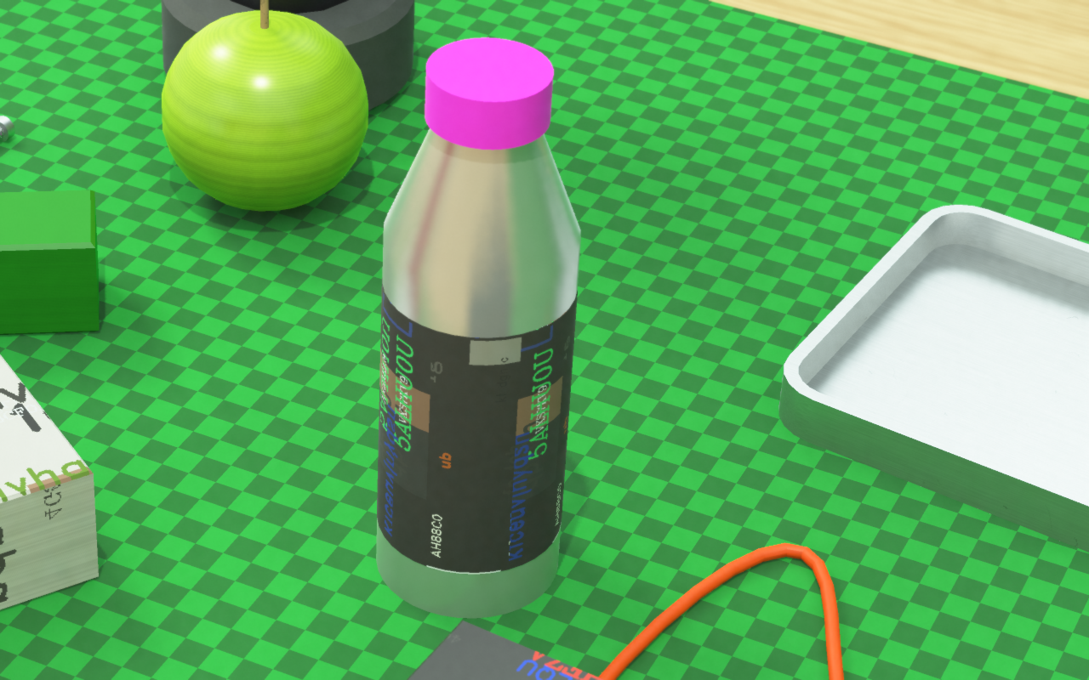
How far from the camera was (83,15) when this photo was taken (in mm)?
982

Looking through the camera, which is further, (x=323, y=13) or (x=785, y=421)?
(x=323, y=13)

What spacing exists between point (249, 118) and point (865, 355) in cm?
19.6

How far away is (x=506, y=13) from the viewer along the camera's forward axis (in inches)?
39.35

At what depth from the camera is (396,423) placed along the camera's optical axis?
71.0cm

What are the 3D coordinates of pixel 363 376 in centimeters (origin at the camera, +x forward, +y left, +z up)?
(81.9, 5.2, -1.0)

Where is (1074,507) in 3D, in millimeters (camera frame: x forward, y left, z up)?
(765, -143, -45)

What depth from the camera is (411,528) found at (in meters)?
0.724

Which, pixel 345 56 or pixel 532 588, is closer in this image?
pixel 532 588

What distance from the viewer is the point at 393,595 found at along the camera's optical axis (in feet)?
2.430

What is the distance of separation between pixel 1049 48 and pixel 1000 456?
1634 mm

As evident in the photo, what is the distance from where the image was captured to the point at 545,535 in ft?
2.401

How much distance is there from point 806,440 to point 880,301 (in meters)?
0.071

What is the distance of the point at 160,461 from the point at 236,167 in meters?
0.113

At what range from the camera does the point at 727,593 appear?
0.748 meters

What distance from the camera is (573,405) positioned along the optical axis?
2.666 ft

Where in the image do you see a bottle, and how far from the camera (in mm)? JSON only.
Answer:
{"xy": [476, 342], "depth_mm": 684}

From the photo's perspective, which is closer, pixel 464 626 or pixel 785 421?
pixel 464 626
